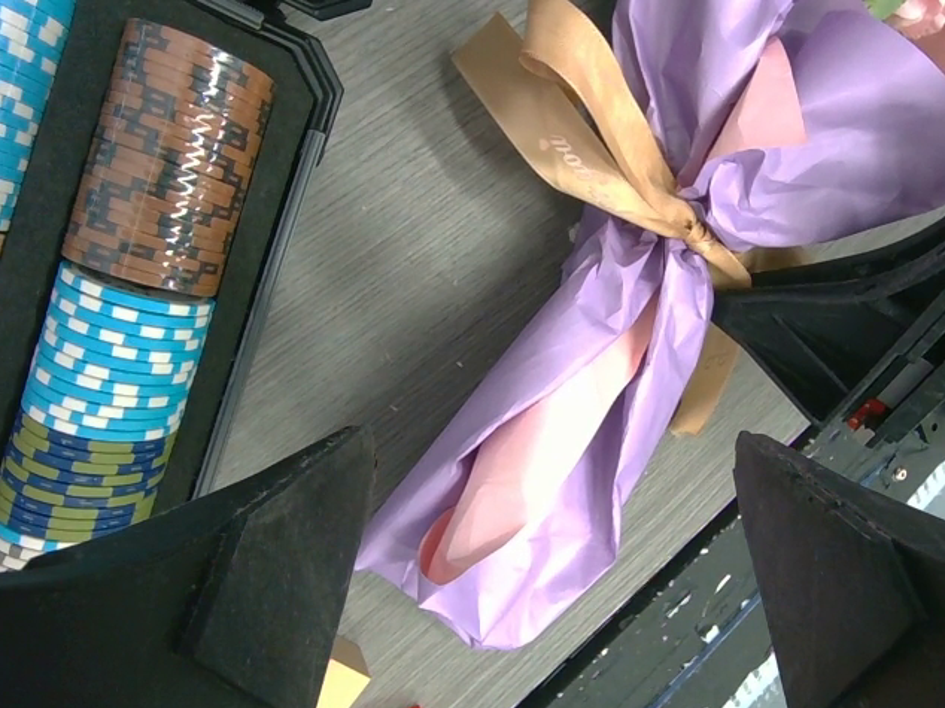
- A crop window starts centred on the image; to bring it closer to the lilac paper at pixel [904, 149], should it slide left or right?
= right
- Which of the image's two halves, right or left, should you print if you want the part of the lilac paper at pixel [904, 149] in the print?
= right
